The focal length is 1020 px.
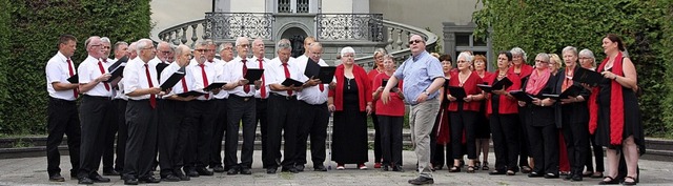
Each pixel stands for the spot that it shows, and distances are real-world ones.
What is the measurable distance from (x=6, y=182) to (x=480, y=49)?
2110cm

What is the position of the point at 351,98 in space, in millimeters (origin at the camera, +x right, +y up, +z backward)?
(203, -70, -13617)

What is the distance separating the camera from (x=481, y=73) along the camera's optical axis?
13.4 m

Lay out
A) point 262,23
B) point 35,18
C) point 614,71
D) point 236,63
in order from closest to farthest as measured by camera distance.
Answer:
point 614,71
point 236,63
point 35,18
point 262,23

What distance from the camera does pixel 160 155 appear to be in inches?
459

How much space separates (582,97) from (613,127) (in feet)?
2.47

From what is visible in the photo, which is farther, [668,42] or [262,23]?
[262,23]

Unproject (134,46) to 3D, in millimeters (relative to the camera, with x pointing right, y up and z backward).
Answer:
(-2416, 552, -12211)

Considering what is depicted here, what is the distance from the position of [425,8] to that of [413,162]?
1572cm

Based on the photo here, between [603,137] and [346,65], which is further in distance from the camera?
[346,65]

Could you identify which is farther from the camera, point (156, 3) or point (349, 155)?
point (156, 3)

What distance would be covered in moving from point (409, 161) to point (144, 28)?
539 cm

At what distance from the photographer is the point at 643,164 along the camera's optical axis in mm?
14344

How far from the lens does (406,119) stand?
63.5 feet

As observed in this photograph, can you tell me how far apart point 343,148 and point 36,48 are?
19.7 ft

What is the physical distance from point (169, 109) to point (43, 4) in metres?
6.07

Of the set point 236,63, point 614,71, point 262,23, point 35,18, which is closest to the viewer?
point 614,71

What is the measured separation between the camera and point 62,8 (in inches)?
662

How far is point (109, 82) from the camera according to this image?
11516mm

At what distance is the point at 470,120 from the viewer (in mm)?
13055

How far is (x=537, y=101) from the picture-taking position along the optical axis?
12.1m

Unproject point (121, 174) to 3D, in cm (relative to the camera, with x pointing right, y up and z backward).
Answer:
(-250, -95, -1188)

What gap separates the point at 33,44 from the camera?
655 inches
